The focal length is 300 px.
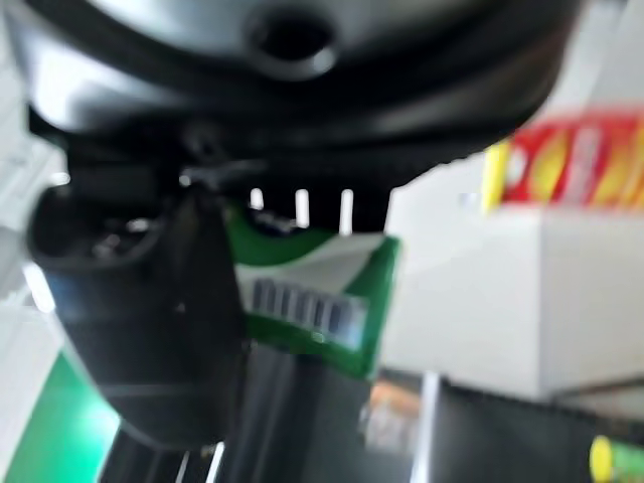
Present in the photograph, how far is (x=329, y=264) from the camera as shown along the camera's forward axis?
3.46 inches

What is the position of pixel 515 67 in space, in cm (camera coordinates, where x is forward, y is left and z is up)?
(4.8, -3.1, 2.9)

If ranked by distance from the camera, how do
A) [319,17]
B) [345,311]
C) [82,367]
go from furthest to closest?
[345,311]
[82,367]
[319,17]

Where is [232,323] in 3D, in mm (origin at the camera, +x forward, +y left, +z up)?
(78, 22, -18)

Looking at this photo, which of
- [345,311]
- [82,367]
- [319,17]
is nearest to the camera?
[319,17]

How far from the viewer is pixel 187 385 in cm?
6.6

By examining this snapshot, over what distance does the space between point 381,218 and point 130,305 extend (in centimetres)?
7.1

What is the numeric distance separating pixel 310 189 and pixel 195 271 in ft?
0.115

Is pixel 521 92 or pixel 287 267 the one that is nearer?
pixel 521 92

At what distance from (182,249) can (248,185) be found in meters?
0.026

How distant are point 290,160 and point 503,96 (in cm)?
3.9

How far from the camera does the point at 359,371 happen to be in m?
0.084

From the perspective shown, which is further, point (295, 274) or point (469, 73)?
point (295, 274)

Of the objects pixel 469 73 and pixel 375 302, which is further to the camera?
pixel 375 302

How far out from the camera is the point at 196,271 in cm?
6.2

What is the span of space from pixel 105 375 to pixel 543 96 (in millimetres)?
100

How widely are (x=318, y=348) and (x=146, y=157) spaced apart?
0.062 m

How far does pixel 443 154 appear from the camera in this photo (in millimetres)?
62

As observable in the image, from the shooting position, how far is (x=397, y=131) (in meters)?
0.055

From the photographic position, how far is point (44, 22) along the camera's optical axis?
0.128 ft

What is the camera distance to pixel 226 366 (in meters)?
0.075

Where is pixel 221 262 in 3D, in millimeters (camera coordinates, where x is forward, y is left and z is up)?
(71, 23, -3)

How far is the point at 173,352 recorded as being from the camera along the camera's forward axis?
0.061 m
